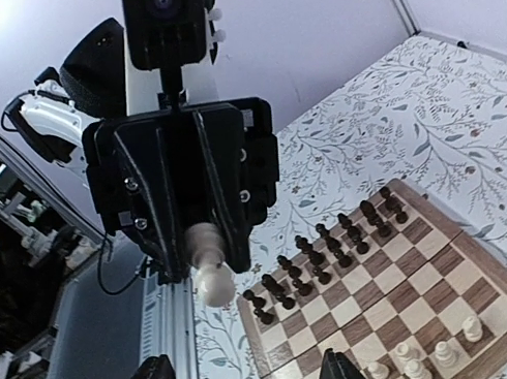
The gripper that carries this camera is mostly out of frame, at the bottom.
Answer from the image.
In this image, the depth of the pale pawn near (416,371) is roughly twenty-six centimetres.
Measured from the fingertips, the board near (422,278) is thirty-one centimetres away.
To line up with the pale pawn near (416,371), the gripper must shift right.
To aim directly at the pale pawn near (416,371), the end effector must shift, in its own camera frame, down.
